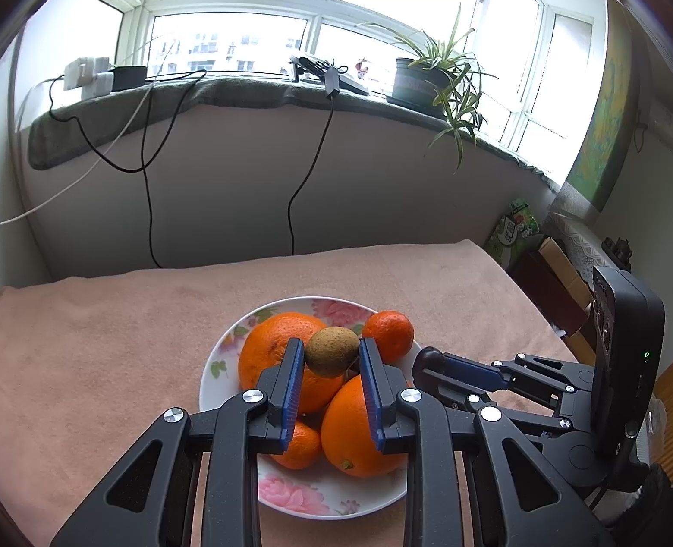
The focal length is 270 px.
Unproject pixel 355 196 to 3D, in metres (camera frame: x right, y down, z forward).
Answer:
(0.034, -0.140, 0.466)

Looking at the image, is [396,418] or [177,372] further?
[177,372]

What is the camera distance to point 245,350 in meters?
0.161

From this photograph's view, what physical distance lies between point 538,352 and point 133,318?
489 millimetres

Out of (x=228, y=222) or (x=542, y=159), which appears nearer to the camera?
(x=228, y=222)

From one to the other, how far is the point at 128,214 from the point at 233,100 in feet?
0.741

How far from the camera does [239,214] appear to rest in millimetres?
391

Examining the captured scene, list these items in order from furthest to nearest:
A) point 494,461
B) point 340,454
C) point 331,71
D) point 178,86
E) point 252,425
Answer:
point 331,71, point 178,86, point 340,454, point 252,425, point 494,461

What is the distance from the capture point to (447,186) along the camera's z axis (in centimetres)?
54.6

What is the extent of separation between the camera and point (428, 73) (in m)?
0.364

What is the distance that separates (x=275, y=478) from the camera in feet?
0.408

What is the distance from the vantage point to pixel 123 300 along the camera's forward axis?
20.6 cm

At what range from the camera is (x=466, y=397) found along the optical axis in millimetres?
133

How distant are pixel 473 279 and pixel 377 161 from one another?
257mm

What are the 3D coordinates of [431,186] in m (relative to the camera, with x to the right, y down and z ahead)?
(0.207, -0.190, 0.528)

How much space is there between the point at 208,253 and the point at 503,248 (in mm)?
829

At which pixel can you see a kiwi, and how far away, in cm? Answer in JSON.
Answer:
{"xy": [332, 350], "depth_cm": 11.2}

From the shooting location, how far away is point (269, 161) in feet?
1.175
